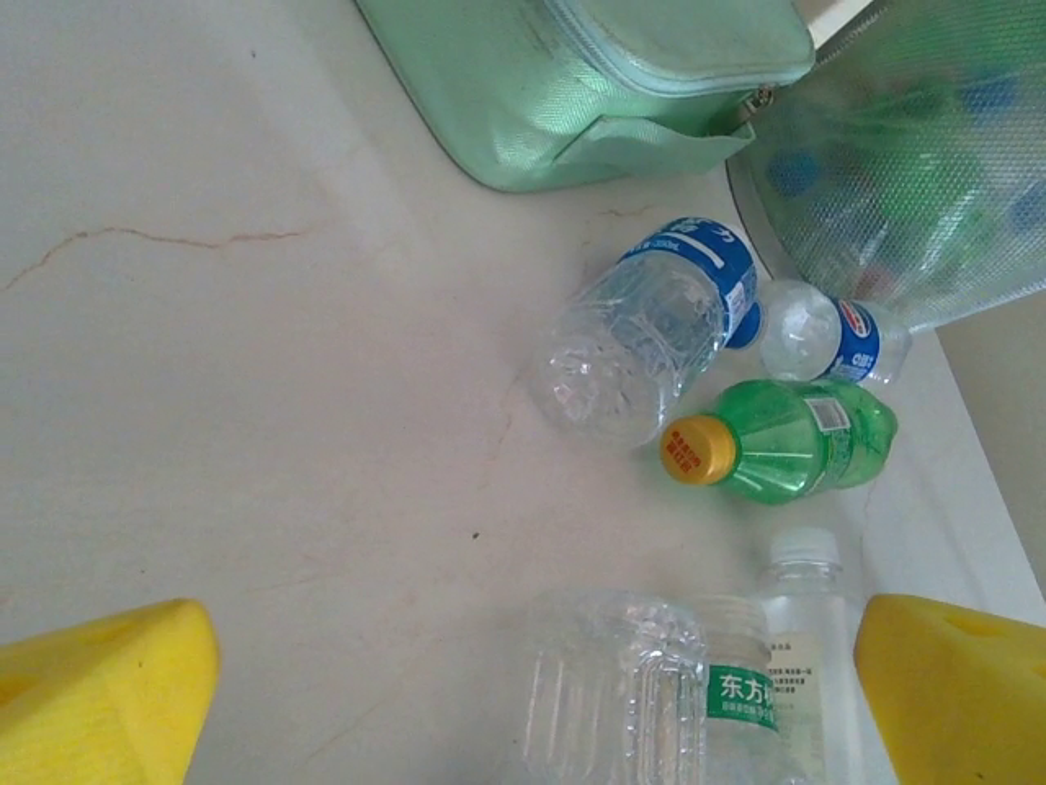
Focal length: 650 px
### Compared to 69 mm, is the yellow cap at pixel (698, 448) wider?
No.

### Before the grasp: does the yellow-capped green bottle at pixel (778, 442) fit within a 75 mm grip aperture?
Yes.

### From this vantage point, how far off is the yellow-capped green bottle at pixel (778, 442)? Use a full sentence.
The image puts the yellow-capped green bottle at pixel (778, 442) at a depth of 287 mm.

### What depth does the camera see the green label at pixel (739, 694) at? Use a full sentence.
From where the picture was taken, the green label at pixel (739, 694) is about 233 mm away.

